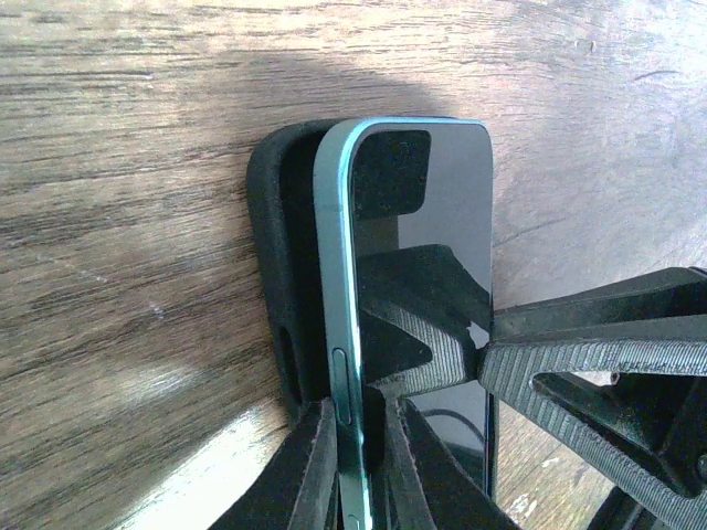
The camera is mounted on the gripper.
quick check: pixel (551, 216) or pixel (119, 189) closer to cam?
=> pixel (119, 189)
By what amount is pixel (516, 230) deeper than pixel (48, 70) in m? Digits only.
=> 0.098
Ranking pixel (433, 104) and pixel (207, 92) by distance from the camera, which comes out farther?
=> pixel (433, 104)
the depth at pixel (658, 327) in m? Digits only.
=> 0.116
Compute the norm of the vector from pixel (551, 216) to pixel (119, 189). Use m. Digits only.
=> 0.167
If you stretched a string from pixel (207, 92) straight to pixel (516, 230), how long would it be in m? Digits only.
=> 0.125
